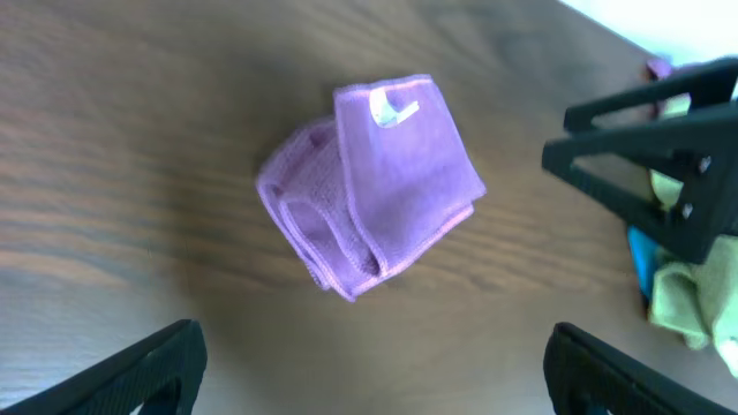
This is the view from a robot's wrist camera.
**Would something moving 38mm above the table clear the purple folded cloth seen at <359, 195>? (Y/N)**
N.

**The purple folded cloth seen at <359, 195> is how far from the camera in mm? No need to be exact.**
About 224mm.

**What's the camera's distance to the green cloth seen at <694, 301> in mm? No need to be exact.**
About 427mm.

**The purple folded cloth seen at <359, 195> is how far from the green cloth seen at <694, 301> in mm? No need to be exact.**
About 446mm.

